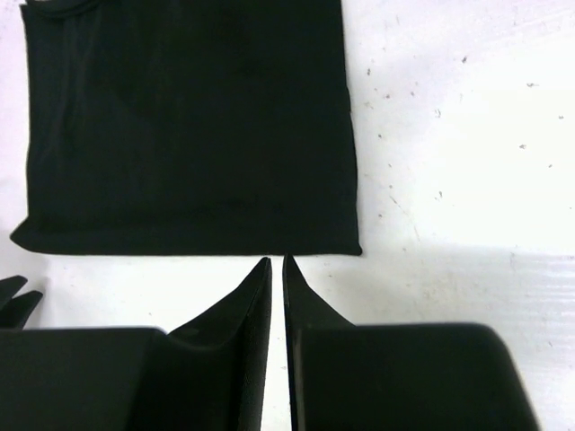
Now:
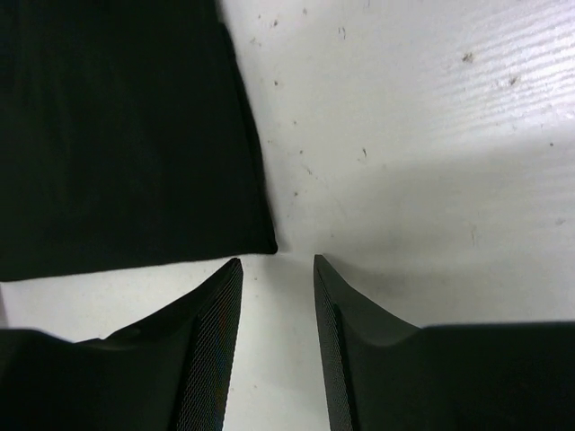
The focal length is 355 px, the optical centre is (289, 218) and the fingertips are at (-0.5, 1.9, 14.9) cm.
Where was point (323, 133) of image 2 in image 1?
[411, 176]
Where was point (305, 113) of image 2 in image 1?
[399, 160]
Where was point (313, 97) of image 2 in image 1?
[407, 150]
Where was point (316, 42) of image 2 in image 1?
[417, 115]
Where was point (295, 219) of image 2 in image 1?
[375, 233]
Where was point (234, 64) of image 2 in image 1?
[349, 116]
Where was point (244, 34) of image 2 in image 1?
[361, 98]
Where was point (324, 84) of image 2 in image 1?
[418, 144]
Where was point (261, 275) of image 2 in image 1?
[337, 273]
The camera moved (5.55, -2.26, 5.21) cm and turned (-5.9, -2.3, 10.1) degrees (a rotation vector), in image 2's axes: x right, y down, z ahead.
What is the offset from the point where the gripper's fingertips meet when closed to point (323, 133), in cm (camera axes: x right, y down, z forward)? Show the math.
Match in image 1: (411, 176)
Lens distortion: small
With the camera's turn undone = (411, 176) rotated by (5.9, 2.3, -10.1) degrees = (417, 115)
Shift in x = 417 - 323 = 94 px
Pixels from centre = 417 - 289 = 128 px
Depth = (focal length * move right - pixels from centre * move ahead) / shift = (355 * 5.55 - 128 * 5.21) / 94 = (1970.25 - 666.88) / 94 = 1303.37 / 94 = 13.9 cm
Right of the camera = (x - centre x) * depth / focal length = (323 - 289) * 13.9 / 355 = 1.3 cm
Down from the camera = (y - centre y) * depth / focal length = (133 - 218) * 13.9 / 355 = -3.3 cm
From the fingertips = (right, down, depth) - fingertips = (1.3, -3.3, 13.9) - (-0.5, 1.9, 14.9) = (1.8, -5.2, -1.0) cm
Between the fingers? no
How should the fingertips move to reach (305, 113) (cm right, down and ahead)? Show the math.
Match in image 1: (399, 160)
Lens distortion: small
With the camera's turn undone = (399, 160) rotated by (5.9, 2.3, -10.1) degrees = (402, 100)
Shift in x = 402 - 305 = 97 px
Pixels from centre = 402 - 289 = 113 px
Depth = (focal length * move right - pixels from centre * move ahead) / shift = (355 * 5.55 - 113 * 5.21) / 97 = (1970.25 - 588.73) / 97 = 1381.52 / 97 = 14.2 cm
Right of the camera = (x - centre x) * depth / focal length = (305 - 289) * 14.2 / 355 = 0.6 cm
Down from the camera = (y - centre y) * depth / focal length = (113 - 218) * 14.2 / 355 = -4.2 cm
From the fingertips = (right, down, depth) - fingertips = (0.6, -4.2, 14.2) - (-0.5, 1.9, 14.9) = (1.1, -6.1, -0.7) cm
Between the fingers? no
